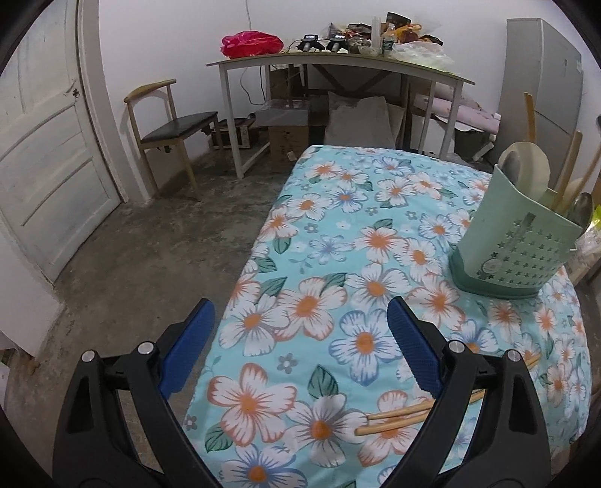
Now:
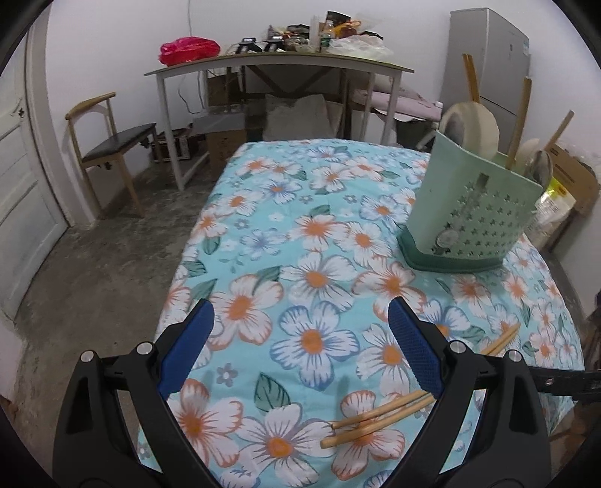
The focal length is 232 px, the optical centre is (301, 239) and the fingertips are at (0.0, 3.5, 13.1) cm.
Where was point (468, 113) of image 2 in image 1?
[524, 152]
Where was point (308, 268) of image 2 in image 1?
[370, 278]
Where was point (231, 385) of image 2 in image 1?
[289, 372]
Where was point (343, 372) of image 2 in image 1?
[385, 372]
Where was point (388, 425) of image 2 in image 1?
[412, 424]
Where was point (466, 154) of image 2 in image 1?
[518, 194]
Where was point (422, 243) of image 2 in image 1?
[469, 267]
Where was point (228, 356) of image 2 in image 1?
[291, 347]
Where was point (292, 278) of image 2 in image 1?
[355, 286]
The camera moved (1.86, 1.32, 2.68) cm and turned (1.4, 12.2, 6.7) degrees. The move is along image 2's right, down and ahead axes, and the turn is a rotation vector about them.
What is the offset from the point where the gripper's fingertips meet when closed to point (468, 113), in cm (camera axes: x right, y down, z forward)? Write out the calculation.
Same point in image 1: (524, 152)
Lens distortion: noticeable, but triangulation still works here
With the camera's turn undone = (524, 152) rotated by (-1.4, -12.2, -6.7) degrees = (434, 152)
Disparity in y = 152 − 113 = 39 px
Pixels from centre = 152 − 239 = -87 px
Depth = (focal length × move down − pixels from centre × move ahead) / disparity = (232 × 1.32 − (-87) × 2.68) / 39 = (306.24 − (-233.16)) / 39 = 539.4 / 39 = 13.8 cm
Right of the camera ≈ 14.4 cm
Down from the camera ≈ -10.8 cm
From the fingertips = (right, down, depth) − fingertips = (14.4, -10.8, 13.8) − (0.0, 3.5, 13.1) = (14.4, -14.3, 0.7) cm
If I closed now, would that point be between the fingertips? no
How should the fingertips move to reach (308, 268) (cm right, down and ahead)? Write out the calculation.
Same point in image 1: (370, 278)
Lens distortion: too large to triangulate
Estimated depth ≈ 20.6 cm
Right of the camera = (x − centre x) × depth / focal length = (308 − 301) × 20.6 / 232 = 0.6 cm
Down from the camera = (y − centre y) × depth / focal length = (268 − 239) × 20.6 / 232 = 2.6 cm
From the fingertips = (right, down, depth) − fingertips = (0.6, 2.6, 20.6) − (0.0, 3.5, 13.1) = (0.6, -0.9, 7.5) cm
If I closed now, would that point be between the fingertips? no
